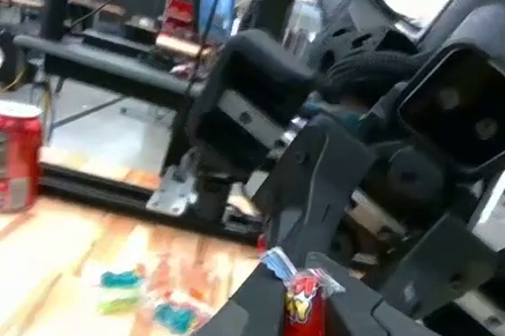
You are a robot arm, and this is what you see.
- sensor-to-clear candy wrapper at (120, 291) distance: 37.4 cm
